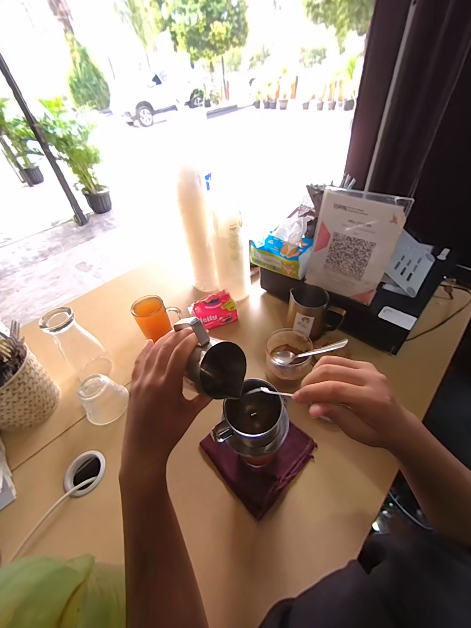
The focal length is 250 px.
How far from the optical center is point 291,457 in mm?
423

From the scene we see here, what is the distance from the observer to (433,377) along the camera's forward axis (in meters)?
0.508

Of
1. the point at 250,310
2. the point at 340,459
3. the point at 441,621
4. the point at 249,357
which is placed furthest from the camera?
the point at 250,310

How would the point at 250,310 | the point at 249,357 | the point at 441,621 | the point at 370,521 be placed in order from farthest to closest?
the point at 250,310
the point at 249,357
the point at 370,521
the point at 441,621

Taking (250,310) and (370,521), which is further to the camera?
(250,310)

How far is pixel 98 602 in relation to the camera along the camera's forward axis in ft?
0.753

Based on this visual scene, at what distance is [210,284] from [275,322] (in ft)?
0.735

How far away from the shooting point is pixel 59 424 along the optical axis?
523 mm

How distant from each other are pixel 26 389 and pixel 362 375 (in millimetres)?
546

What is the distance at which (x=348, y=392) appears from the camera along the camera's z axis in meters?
0.221

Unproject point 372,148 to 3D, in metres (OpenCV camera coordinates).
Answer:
(0.406, -0.491, 0.753)

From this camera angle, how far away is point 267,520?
1.231 ft

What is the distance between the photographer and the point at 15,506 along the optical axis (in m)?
0.413

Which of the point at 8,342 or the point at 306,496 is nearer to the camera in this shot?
the point at 306,496

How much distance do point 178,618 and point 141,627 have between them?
3.4 centimetres

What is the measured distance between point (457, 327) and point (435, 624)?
1.900ft

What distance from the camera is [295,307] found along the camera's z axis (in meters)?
0.555

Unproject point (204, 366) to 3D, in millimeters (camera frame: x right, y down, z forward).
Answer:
(-44, 75, 359)

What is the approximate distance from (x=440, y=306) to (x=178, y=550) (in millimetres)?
736

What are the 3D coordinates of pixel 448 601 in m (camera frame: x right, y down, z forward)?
(0.161, 0.217, 0.191)

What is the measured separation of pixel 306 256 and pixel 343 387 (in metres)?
0.412

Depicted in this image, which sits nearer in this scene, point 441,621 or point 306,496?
point 441,621

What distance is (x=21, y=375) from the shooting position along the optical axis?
1.443 ft
